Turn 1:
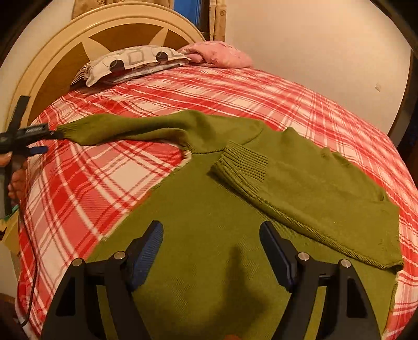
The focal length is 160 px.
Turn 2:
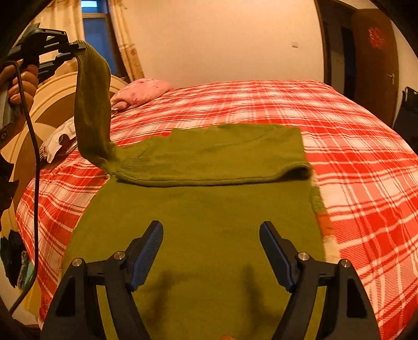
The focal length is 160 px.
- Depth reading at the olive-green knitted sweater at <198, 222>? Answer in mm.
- about 197 millimeters
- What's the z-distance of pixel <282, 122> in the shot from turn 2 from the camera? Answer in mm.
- about 381 millimeters
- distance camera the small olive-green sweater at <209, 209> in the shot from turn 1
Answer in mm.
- about 164 millimeters
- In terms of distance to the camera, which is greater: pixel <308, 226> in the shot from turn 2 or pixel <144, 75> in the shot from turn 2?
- pixel <144, 75> in the shot from turn 2
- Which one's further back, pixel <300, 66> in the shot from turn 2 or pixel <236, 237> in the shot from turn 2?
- pixel <300, 66> in the shot from turn 2
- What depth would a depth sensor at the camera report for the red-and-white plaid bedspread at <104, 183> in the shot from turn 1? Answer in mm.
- about 177 millimeters
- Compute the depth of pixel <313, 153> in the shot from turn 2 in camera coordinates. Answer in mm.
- about 268 millimeters
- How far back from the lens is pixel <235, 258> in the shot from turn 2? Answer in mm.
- about 153 millimeters
